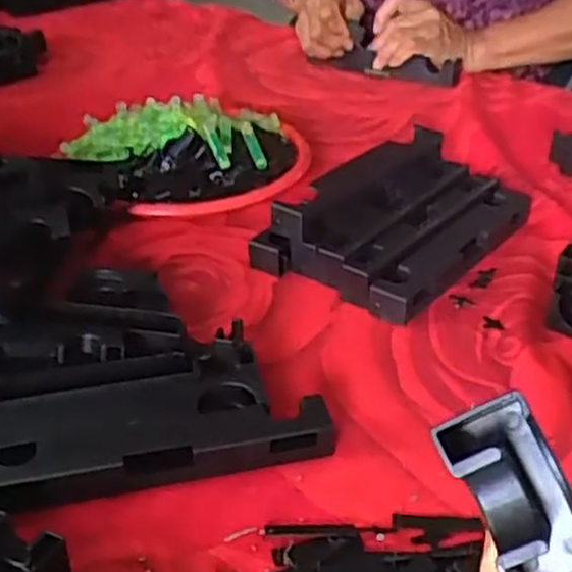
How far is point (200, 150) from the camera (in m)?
0.704
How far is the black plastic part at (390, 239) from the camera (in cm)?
64.0
